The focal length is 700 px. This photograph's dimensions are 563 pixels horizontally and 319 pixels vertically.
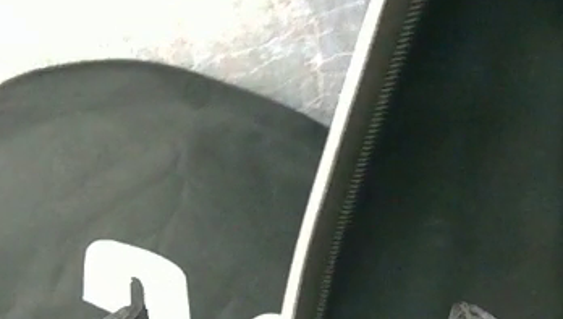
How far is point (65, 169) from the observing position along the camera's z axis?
0.948 ft

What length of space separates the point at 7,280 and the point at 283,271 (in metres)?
0.112

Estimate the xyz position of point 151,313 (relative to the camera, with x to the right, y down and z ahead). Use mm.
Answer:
(-53, 63, 283)

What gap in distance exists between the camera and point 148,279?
0.934ft

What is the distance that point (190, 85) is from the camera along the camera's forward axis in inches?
11.76

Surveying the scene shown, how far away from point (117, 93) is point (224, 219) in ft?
0.222

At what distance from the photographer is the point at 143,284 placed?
11.20 inches

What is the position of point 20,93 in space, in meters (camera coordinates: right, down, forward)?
(-0.107, -0.026, 0.295)

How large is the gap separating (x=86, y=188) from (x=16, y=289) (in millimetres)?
49

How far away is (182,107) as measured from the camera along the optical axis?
11.63 inches

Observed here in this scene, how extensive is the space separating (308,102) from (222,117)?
45 mm

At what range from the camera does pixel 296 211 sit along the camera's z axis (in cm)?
29.3

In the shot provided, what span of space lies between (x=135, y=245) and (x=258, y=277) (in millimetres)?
52

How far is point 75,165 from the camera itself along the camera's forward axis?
289 mm

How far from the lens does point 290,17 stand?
1.059 ft

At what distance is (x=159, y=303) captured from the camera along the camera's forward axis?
28.4cm

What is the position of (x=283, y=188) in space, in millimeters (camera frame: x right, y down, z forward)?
(1, 13, 294)

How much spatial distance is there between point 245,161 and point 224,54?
0.056 metres
